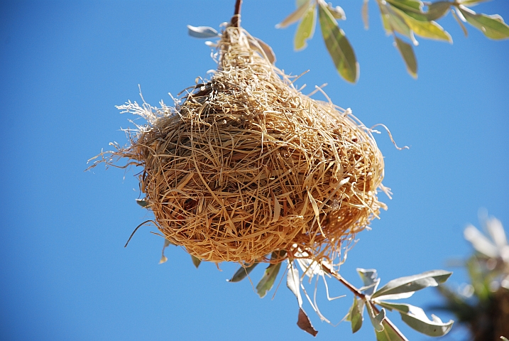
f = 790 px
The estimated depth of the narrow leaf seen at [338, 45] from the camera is 57.6cm.
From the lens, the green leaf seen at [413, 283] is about 55.6cm away.
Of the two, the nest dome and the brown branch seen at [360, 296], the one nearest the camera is the nest dome.
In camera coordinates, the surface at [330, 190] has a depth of 48.1cm.
